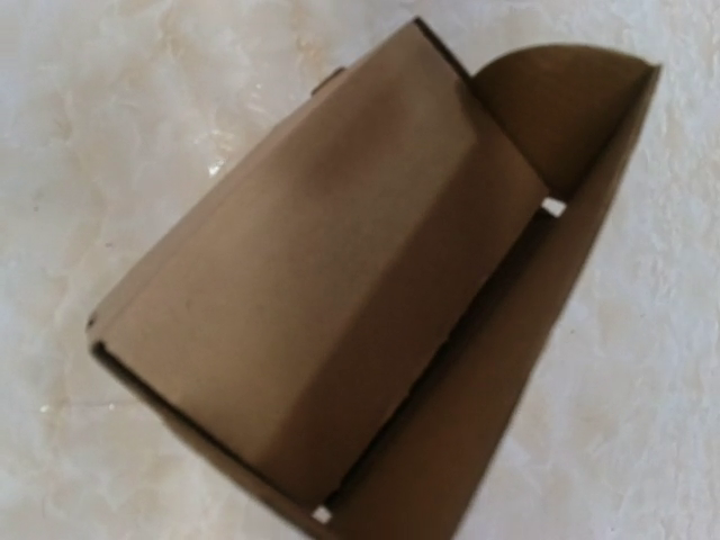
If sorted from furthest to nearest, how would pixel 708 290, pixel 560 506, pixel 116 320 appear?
pixel 708 290 > pixel 560 506 > pixel 116 320

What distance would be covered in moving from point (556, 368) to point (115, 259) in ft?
0.72

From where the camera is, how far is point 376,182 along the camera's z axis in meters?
0.13

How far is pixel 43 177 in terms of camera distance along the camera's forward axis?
0.614 ft

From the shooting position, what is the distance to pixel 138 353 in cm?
10.5

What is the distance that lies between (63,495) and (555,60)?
0.689 ft

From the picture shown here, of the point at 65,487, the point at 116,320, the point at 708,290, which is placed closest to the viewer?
the point at 116,320

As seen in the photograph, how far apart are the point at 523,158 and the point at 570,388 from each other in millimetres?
187

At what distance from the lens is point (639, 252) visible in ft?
1.05

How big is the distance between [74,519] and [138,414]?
0.05 meters

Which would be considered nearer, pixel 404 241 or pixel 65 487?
pixel 404 241

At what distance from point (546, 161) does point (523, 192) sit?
0.01 m

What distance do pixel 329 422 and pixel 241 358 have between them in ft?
0.08

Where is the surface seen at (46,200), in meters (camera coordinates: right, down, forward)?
(-0.109, -0.025, 0.188)

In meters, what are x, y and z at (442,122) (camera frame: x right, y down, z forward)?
(0.022, -0.036, 0.138)

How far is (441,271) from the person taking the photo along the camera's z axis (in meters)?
0.14

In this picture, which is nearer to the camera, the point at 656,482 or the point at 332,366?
the point at 332,366

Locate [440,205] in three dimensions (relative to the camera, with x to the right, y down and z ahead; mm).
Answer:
(21, -16, 136)

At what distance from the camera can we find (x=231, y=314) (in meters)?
0.11

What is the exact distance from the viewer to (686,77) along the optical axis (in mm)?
350

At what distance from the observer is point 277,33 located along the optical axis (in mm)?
226

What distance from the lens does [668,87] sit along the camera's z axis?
340 millimetres

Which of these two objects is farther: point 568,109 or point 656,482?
point 656,482
